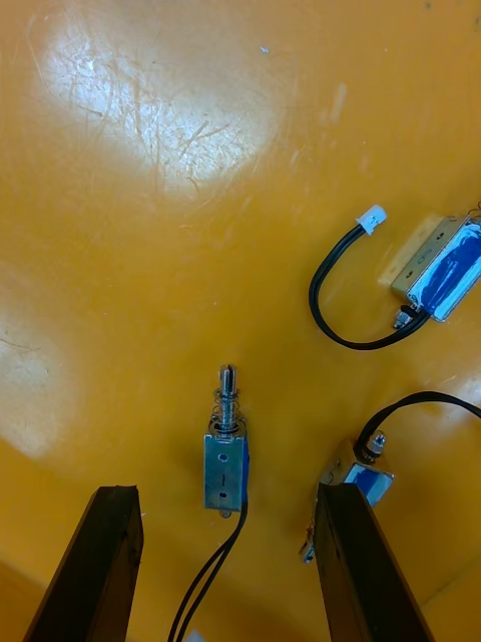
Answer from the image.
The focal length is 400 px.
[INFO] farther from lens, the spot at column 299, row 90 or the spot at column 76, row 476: The spot at column 76, row 476.
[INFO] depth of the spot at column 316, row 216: 12.7 centimetres.
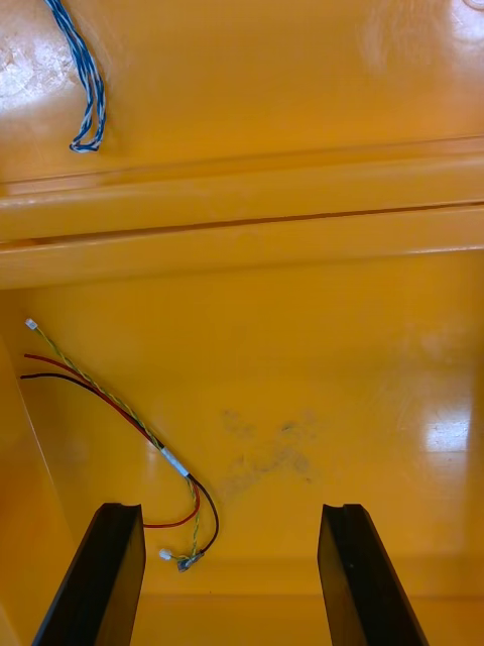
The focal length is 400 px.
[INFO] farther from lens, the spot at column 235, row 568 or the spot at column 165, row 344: The spot at column 235, row 568.
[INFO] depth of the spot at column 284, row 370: 22.5 centimetres.
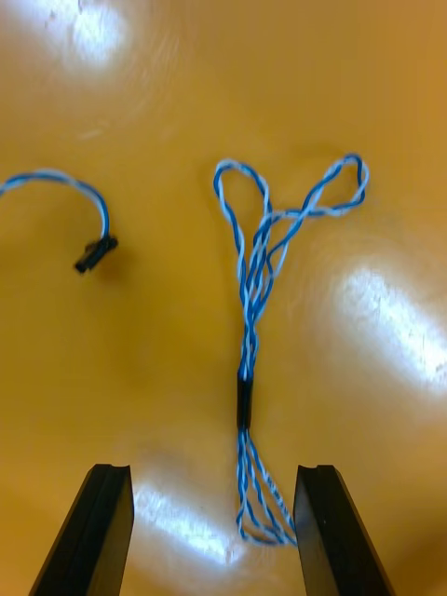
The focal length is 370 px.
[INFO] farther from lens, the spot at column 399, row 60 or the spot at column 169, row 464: The spot at column 169, row 464.
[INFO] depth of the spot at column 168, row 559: 14.3 centimetres.
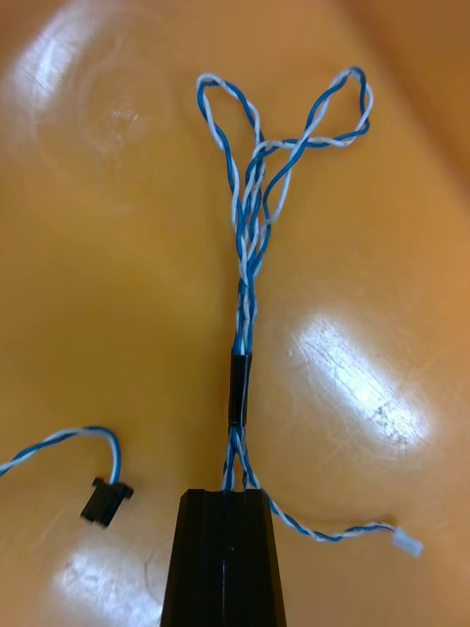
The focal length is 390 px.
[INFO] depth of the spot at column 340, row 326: 10.6 centimetres.
